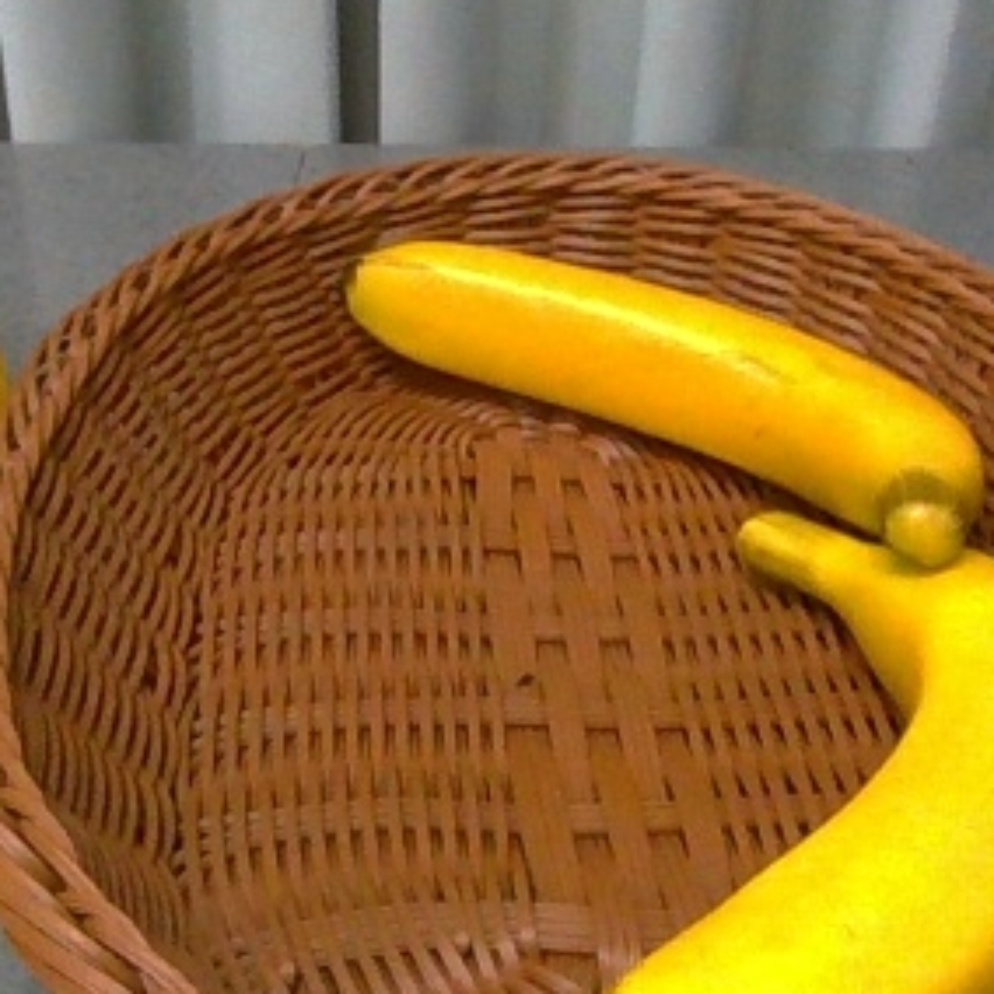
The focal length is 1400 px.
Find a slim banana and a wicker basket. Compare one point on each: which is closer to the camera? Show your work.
Slim banana: pixel (712, 376), depth: about 36.2 cm
Wicker basket: pixel (369, 691), depth: about 31.4 cm
Depths: 31.4 < 36.2
Closer: wicker basket
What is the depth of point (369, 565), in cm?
35.2
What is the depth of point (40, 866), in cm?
20.1
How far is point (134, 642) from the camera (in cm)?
30.8
